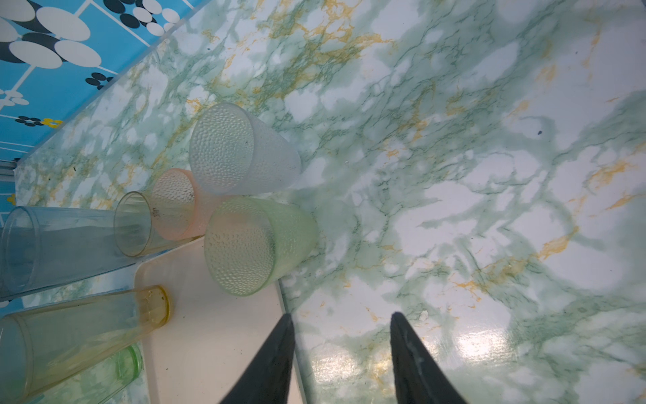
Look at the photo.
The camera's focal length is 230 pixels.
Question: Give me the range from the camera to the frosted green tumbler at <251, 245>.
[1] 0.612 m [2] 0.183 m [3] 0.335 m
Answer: [2] 0.183 m

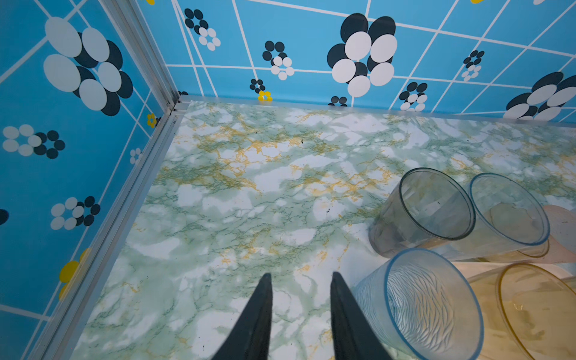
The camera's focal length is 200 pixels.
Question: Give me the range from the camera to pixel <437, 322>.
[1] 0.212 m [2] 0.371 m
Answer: [1] 0.212 m

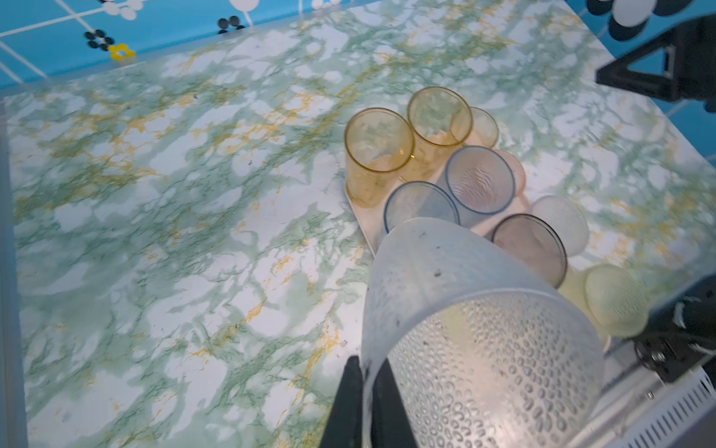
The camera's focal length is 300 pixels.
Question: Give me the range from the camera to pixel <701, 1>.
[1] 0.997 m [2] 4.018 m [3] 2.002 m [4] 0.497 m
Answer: [4] 0.497 m

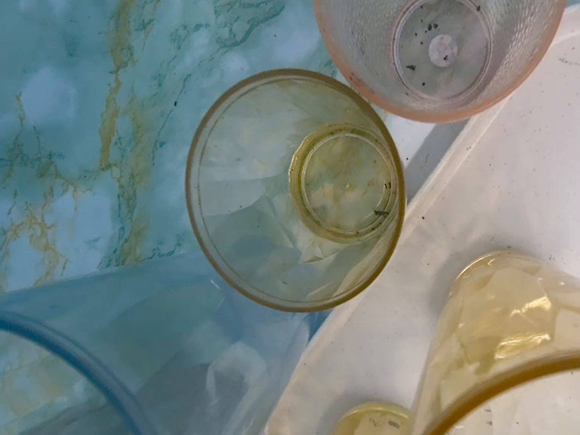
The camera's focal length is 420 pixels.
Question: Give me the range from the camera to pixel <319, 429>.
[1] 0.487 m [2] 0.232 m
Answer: [2] 0.232 m

